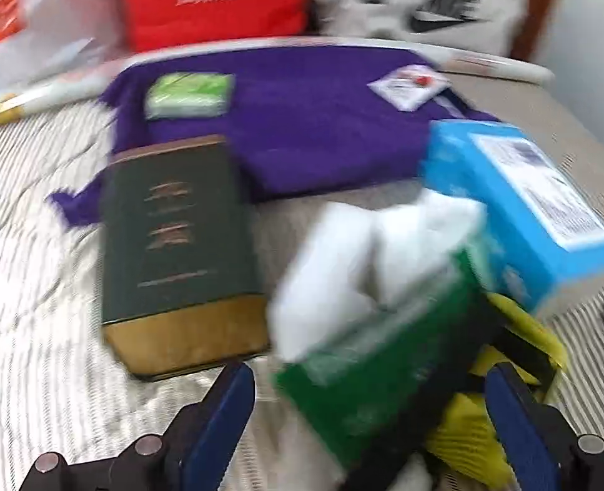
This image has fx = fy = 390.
I need to know which of the point at (100,325) and the point at (354,7) is farther from the camera.
point at (354,7)
Which is nearer to the camera, would you say: the point at (157,301) or the point at (401,285)?
point at (157,301)
Is the point at (253,219) nearer the camera than the point at (59,312), or is it the reverse?
point at (59,312)
How far from the camera would you say the point at (603,453) is? (Unit: centimeters) Just the number.
5.2
